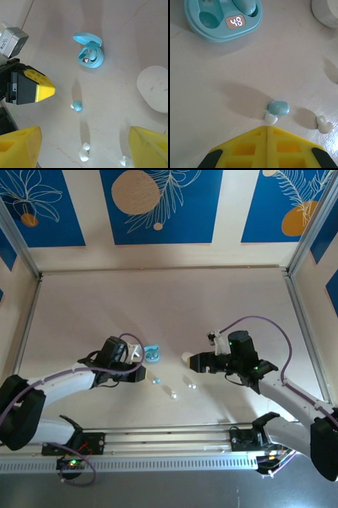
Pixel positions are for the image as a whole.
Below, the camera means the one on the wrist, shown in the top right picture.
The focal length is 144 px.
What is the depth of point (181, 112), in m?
0.102
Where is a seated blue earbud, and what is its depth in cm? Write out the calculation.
Position in the image: (243, 1)
Edge pixels: (234, 4), (255, 4)
Apparent span = 255 - 234 = 21 px
Real span ≈ 1.6 cm
Distance = focal length · real span / apparent span = 144 · 1.6 / 21 = 11.0 cm
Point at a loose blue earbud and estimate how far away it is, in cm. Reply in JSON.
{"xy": [278, 107], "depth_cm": 13.4}
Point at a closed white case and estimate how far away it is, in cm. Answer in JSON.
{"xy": [332, 8], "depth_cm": 15.9}
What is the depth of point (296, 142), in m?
0.069
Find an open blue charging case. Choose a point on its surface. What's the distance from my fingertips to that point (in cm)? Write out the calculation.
Where the fingertips would meet: pixel (267, 133), depth ≈ 9.4 cm
Open blue charging case: pixel (222, 21), depth ≈ 10.0 cm
Forward = object depth - fingertip depth = 10.0 - 9.4 = 0.6 cm
Right of the fingertips ≈ -3.1 cm
Down from the fingertips ≈ -7.5 cm
Total distance = √(forward² + right² + down²) = √(0.6² + (-3.1)² + (-7.5)²) = 8.1 cm
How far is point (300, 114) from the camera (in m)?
0.167
